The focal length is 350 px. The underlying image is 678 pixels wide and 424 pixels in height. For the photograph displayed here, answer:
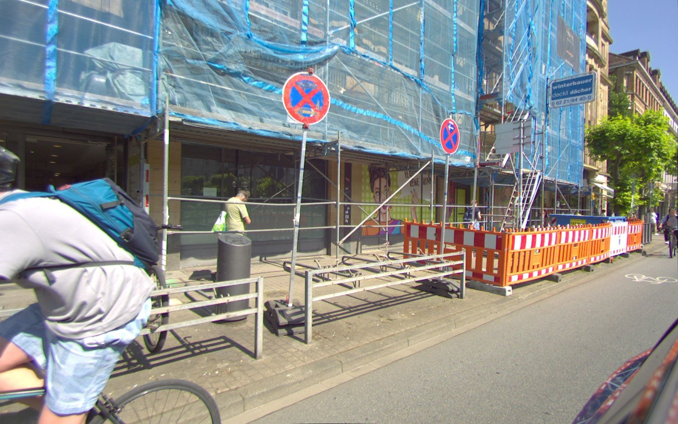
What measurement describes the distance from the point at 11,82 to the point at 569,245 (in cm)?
997

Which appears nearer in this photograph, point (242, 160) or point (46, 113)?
point (46, 113)

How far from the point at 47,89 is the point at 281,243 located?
5.57 meters

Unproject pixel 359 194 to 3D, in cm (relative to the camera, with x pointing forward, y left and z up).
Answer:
(1041, -74, 39)

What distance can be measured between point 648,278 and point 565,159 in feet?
30.2

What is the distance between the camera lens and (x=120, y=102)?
15.5ft

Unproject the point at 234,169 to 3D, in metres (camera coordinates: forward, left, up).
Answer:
(8.13, 2.32, 0.86)

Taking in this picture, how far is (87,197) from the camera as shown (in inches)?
53.8

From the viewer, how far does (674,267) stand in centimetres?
969

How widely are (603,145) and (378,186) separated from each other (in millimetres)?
14368

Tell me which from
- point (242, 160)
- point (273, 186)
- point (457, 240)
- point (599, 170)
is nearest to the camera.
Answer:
point (457, 240)

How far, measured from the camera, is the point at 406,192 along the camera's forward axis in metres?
12.1

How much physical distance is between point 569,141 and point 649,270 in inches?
352

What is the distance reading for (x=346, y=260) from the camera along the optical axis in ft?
29.6

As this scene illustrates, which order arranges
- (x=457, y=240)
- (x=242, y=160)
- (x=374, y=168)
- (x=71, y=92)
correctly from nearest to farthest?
(x=71, y=92)
(x=457, y=240)
(x=242, y=160)
(x=374, y=168)

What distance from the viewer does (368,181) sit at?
10918mm

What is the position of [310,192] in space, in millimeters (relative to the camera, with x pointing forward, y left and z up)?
(9559, 643, 401)

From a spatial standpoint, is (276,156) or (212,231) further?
(276,156)

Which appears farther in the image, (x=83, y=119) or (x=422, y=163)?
(x=422, y=163)

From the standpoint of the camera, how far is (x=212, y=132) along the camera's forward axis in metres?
6.30

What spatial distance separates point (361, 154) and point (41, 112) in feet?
19.9

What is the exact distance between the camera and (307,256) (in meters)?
9.30

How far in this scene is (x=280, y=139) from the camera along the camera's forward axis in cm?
672
